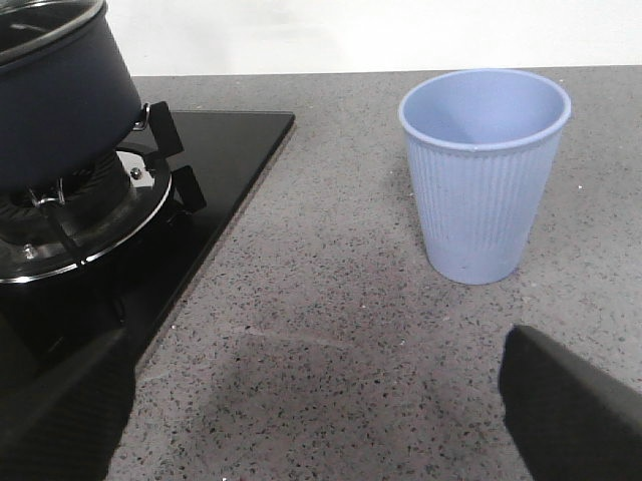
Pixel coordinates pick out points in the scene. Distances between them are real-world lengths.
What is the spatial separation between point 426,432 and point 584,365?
17.0 cm

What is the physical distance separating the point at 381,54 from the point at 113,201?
1.068 feet

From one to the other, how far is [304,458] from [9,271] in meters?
0.26

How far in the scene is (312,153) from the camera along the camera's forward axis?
1.478 feet

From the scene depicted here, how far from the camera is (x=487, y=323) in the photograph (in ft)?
0.92

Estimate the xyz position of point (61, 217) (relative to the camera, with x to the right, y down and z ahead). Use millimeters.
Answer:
(-193, -9, 364)

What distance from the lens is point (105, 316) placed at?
32.4cm

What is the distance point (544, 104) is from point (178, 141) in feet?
1.03

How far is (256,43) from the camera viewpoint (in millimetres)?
578

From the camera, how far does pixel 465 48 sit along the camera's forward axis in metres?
0.52

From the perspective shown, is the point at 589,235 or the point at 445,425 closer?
the point at 445,425

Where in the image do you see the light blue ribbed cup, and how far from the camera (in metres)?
(484, 170), 0.232 metres

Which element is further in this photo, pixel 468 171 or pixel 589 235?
pixel 589 235

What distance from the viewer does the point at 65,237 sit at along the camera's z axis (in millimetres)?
350

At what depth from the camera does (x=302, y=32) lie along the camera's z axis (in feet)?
1.82

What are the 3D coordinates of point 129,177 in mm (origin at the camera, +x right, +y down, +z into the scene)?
(-170, -46, 430)

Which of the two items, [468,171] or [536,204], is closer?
[468,171]

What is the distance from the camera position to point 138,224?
1.272 feet
